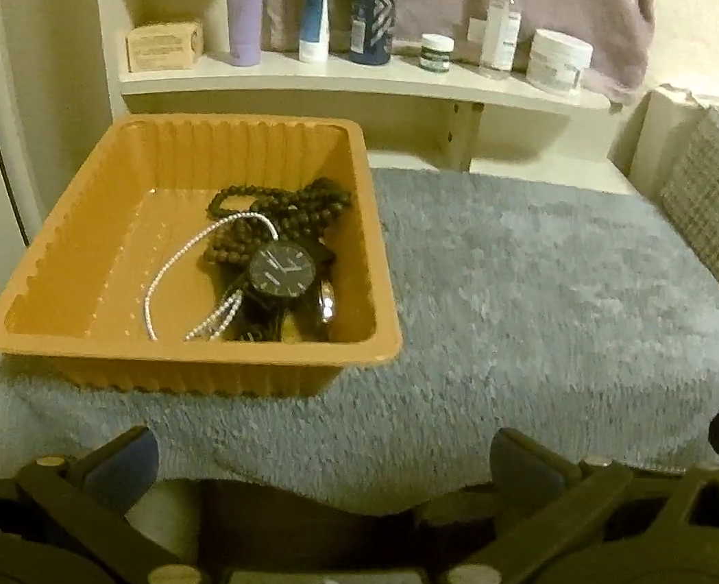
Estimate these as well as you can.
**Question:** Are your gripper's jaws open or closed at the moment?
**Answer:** My gripper's jaws are open, with a wide gap between them.

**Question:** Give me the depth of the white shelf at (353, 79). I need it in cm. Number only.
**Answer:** 41.2

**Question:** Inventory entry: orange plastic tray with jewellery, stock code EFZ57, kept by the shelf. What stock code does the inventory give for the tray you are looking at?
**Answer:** EFZ57

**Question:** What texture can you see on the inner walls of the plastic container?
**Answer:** The inner walls have vertical ridges.

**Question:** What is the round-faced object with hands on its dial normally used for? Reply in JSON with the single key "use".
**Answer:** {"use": "telling the time"}

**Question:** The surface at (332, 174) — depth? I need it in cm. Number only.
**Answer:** 40.7

